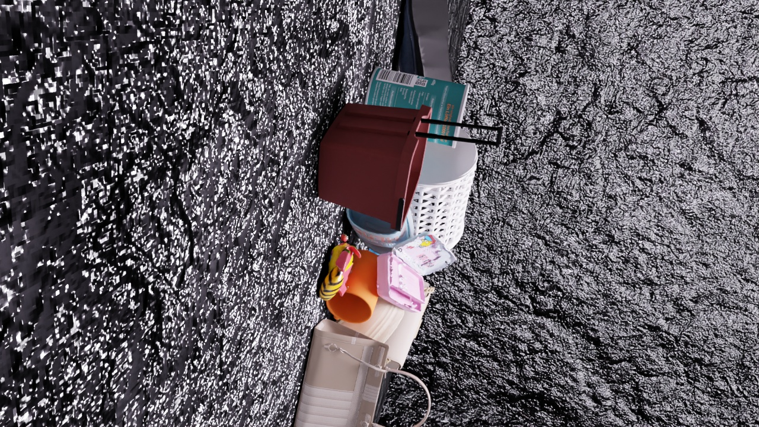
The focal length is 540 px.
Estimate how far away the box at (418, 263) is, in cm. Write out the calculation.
Opposite edges: (432, 234), (387, 301)
Real size ≈ 13.9 cm
Size in the image = sqrt((432 - 387)^2 + (301 - 234)^2) = 81 px
Depth = focal length * real size / size in the image = 540 * 13.9 / 81 = 92.7 cm
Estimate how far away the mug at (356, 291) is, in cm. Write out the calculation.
Opposite edges: (377, 255), (337, 319)
Real size ≈ 12.7 cm
Size in the image = sqrt((377 - 337)^2 + (319 - 255)^2) = 75 px
Depth = focal length * real size / size in the image = 540 * 12.7 / 75 = 91.4 cm
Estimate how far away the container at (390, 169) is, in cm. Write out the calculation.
Opposite edges: (319, 143), (500, 143)
Real size ≈ 22.4 cm
Size in the image = 500 - 319 = 181 px
Depth = focal length * real size / size in the image = 540 * 22.4 / 181 = 66.8 cm
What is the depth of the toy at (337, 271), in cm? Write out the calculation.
Opposite edges: (348, 237), (321, 299)
Real size ≈ 10.1 cm
Size in the image = sqrt((348 - 321)^2 + (299 - 237)^2) = 68 px
Depth = focal length * real size / size in the image = 540 * 10.1 / 68 = 80.2 cm
